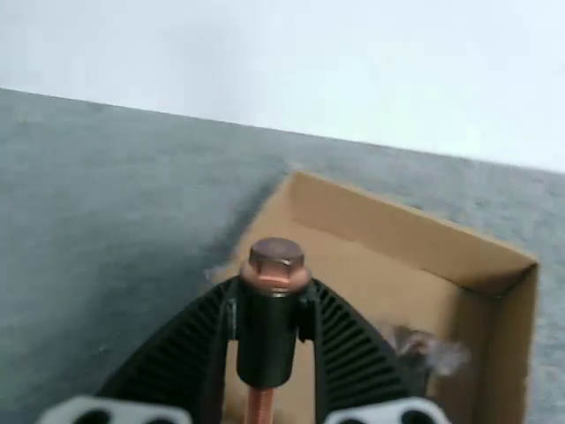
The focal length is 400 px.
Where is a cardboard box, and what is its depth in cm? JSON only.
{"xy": [415, 269], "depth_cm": 27.6}
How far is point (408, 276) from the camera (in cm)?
27.3
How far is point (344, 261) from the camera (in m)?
0.28
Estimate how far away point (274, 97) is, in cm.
34.2
